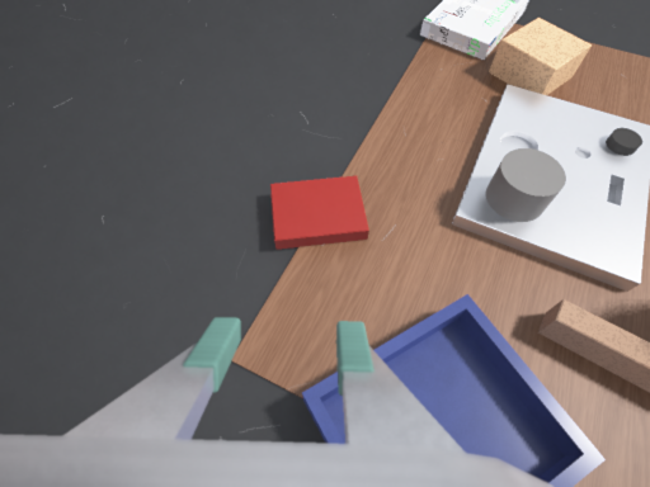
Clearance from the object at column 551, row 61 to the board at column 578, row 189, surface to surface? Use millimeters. 6
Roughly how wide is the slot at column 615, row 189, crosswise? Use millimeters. 11
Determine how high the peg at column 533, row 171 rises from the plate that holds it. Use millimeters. 34
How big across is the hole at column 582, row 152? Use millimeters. 14
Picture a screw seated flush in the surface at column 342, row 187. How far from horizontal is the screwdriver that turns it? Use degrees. 90
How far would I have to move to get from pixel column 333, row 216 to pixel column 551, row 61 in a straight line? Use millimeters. 275
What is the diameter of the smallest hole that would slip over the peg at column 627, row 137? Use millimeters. 26
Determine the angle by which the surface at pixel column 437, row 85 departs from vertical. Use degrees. 90
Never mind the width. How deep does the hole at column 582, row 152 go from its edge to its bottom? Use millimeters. 4
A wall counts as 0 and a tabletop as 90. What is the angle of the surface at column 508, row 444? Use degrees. 90
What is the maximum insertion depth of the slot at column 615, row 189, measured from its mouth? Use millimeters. 11
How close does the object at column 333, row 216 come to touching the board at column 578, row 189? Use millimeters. 73
